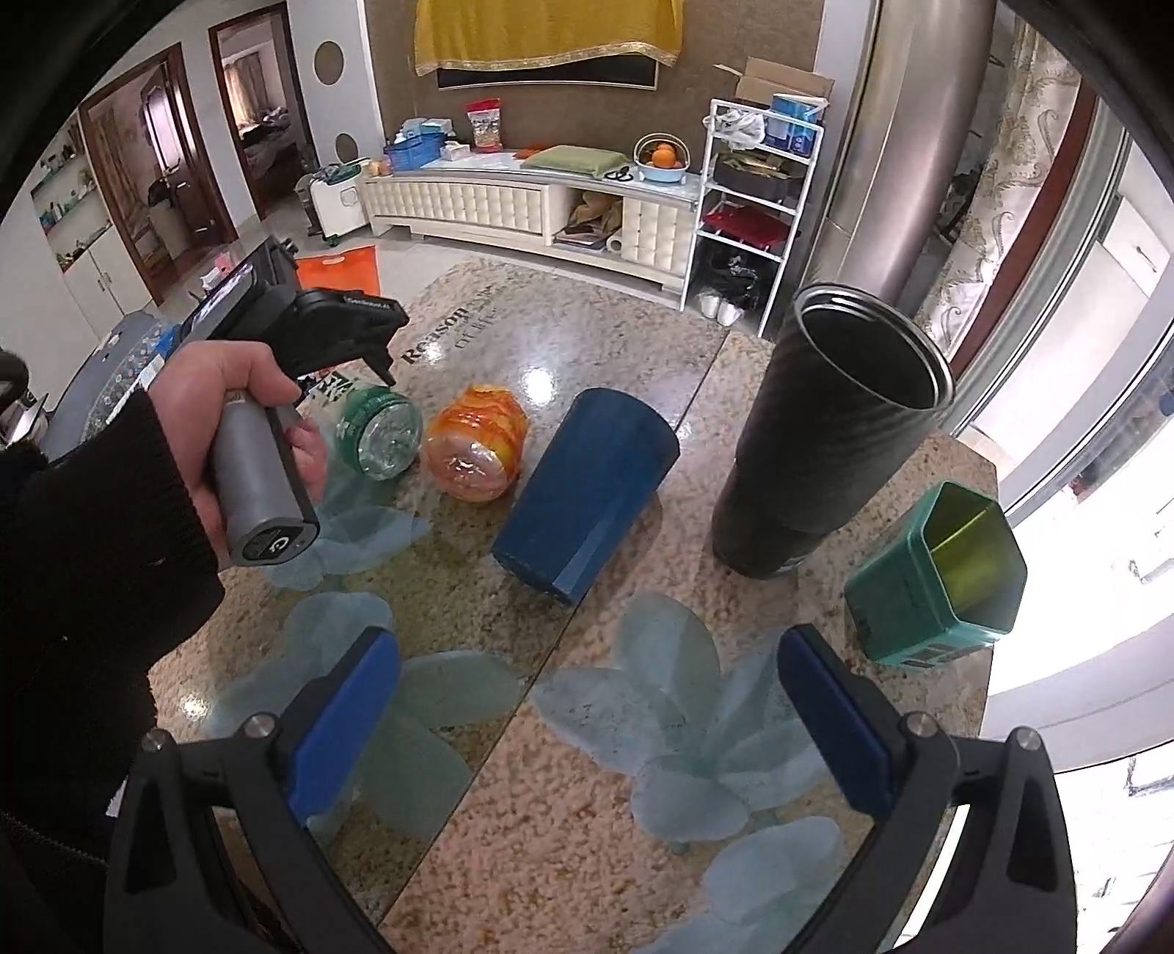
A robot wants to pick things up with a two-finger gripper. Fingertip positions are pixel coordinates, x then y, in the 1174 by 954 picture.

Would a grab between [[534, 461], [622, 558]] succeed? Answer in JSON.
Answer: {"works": true}

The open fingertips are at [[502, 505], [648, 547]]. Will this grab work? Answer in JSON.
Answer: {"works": true}

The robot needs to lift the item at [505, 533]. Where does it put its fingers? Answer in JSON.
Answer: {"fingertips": [[523, 473], [649, 531]]}

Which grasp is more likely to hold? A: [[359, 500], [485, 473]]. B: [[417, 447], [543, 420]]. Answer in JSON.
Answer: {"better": "B", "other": "finger_hits_object"}

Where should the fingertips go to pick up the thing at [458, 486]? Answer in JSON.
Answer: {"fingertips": [[414, 468], [543, 426]]}

